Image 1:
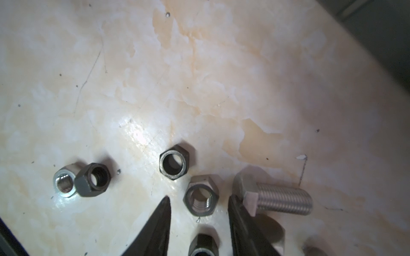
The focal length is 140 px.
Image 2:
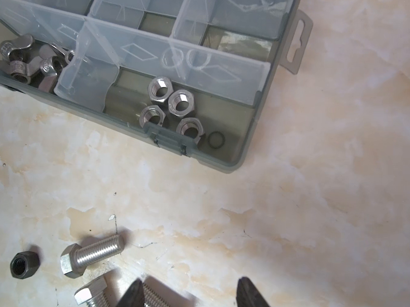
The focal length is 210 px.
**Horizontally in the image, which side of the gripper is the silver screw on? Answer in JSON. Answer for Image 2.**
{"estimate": "left"}

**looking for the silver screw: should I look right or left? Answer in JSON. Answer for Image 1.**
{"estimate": "right"}

